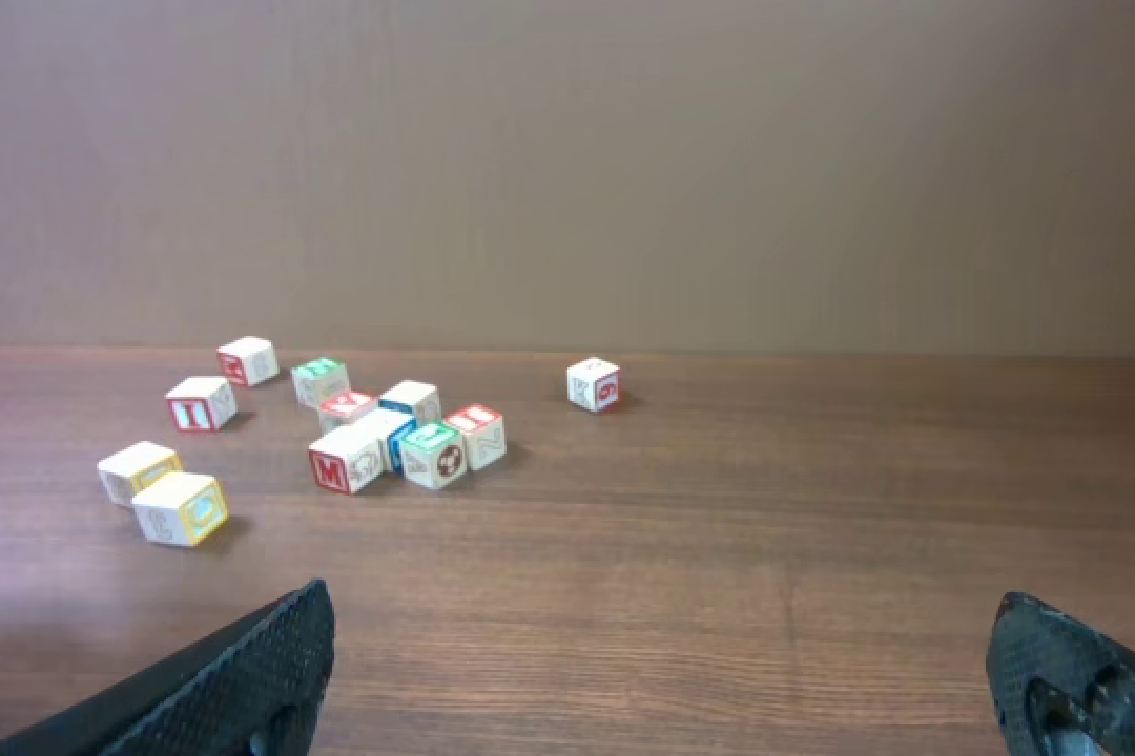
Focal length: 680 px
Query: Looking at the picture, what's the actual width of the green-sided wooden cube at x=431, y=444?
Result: It measures about 3.8 centimeters.
